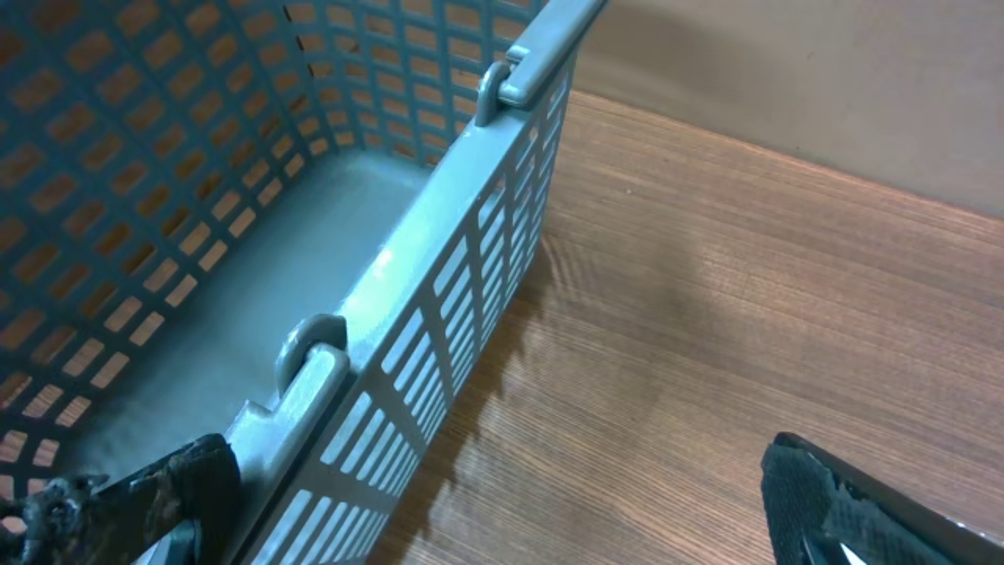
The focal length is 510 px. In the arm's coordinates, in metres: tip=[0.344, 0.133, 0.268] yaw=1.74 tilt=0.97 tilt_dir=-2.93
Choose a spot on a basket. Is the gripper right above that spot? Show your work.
Basket: at (200, 112)
Where the gripper would land: (524, 540)
Gap right in the image ≈ -0.230 m
Gap up in the image ≈ 0.265 m
Image right, in the arm's axes = (cos(yaw), sin(yaw)) = (cos(1.74), sin(1.74)) = (-0.168, 0.986)
Image up, in the arm's axes = (-sin(yaw), cos(yaw)) = (-0.986, -0.168)
Move = gap right × image right + gap up × image up = -0.230 × (-0.168, 0.986) + 0.265 × (-0.986, -0.168) = (-0.223, -0.271) m
Target = tip + move = (0.344, 0.133) + (-0.223, -0.271) = (0.121, -0.138) m
Distance to move = √((-0.223)² + (-0.271)²) = 0.351 m
Lined up (within 0.02 m)? 0.351 ≥ 0.02, so no
